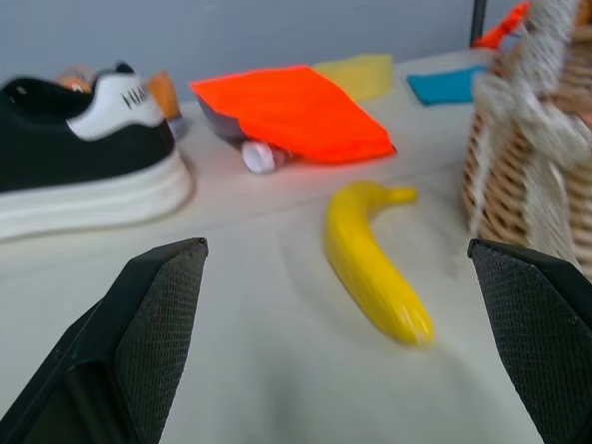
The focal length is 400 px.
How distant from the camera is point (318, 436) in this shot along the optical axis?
16.5 cm

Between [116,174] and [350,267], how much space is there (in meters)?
0.21

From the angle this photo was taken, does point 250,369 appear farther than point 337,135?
No

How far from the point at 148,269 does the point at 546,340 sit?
75 millimetres

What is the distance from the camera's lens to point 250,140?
0.37 meters

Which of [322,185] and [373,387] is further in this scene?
[322,185]

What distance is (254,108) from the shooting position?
0.36 meters

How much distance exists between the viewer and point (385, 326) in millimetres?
204

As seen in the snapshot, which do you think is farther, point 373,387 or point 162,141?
point 162,141

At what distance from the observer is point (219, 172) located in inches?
15.80

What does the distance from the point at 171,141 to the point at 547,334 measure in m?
0.32

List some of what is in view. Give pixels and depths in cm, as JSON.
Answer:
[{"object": "table", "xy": [264, 371], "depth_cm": 19.6}, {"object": "wicker basket", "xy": [549, 174], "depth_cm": 18.0}]

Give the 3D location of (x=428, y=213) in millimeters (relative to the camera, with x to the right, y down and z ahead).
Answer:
(100, -7, 296)

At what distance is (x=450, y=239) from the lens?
26.6 cm

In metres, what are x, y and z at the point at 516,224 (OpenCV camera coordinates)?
(0.122, 0.002, 0.215)

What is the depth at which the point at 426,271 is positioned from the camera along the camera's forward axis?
0.797 feet

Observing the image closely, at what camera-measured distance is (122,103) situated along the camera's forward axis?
0.30 metres
